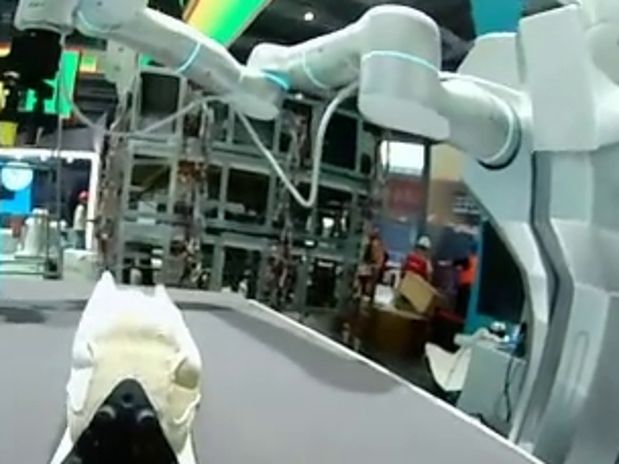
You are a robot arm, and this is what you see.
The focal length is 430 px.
> Is pixel column 294, row 292 farther from the camera than pixel column 385, row 294?
a. Yes
b. No
b. No
> Looking at this photo, what's the depth of pixel column 471, row 151?
a. 0.34 metres
b. 0.49 metres
c. 0.71 metres
c. 0.71 metres
> Need depth of pixel column 161, row 363 from the camera.
a. 0.11 metres
b. 0.19 metres
c. 0.35 metres
d. 0.62 metres
b. 0.19 metres
> Give me the range from the camera to pixel column 113, row 259.
a. 2.44 metres
b. 1.44 metres
c. 0.86 metres
d. 4.10 metres
a. 2.44 metres
